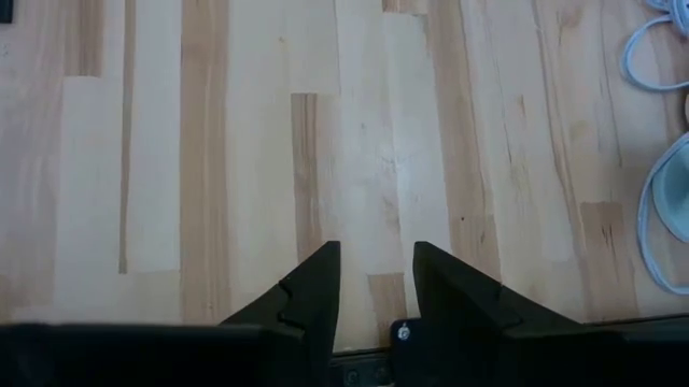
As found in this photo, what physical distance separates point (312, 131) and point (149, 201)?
142 mm

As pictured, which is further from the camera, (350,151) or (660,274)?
(660,274)

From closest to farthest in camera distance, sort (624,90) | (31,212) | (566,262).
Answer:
(31,212) < (566,262) < (624,90)

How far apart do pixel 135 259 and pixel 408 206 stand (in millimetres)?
222

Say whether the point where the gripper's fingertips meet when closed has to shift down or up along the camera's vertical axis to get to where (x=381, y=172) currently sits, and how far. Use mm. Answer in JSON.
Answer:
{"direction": "up", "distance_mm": 39}

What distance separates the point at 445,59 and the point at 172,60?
24.2 centimetres

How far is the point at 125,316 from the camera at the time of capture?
258 millimetres

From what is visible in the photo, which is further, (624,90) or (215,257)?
(624,90)

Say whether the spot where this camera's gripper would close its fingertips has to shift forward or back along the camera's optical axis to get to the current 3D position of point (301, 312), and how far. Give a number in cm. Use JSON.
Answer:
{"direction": "back", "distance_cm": 4.7}

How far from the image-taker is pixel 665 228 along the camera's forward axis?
333mm

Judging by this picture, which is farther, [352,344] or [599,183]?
[599,183]

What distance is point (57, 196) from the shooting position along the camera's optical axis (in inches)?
10.37

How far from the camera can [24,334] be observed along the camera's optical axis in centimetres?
3.5

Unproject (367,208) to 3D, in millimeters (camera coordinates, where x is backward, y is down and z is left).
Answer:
(-297, 10, -19)

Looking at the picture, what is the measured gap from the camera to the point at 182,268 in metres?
0.269

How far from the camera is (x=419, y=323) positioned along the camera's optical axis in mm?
263

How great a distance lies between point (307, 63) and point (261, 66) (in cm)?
4.0

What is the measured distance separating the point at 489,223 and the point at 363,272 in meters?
0.122

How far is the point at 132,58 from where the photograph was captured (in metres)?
0.286

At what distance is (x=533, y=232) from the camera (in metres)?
0.315

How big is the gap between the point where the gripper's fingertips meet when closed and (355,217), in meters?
0.185

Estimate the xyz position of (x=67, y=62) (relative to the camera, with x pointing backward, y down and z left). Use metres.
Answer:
(-0.278, -0.107, 0.223)

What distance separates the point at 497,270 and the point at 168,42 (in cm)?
34.4

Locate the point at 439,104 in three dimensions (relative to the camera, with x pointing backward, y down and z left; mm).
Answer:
(-320, -84, -87)

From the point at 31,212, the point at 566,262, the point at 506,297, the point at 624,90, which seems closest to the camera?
the point at 506,297

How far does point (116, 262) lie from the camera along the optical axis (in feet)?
0.863

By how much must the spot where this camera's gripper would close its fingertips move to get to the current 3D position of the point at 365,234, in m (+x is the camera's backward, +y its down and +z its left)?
(-0.184, 0.014, -0.007)
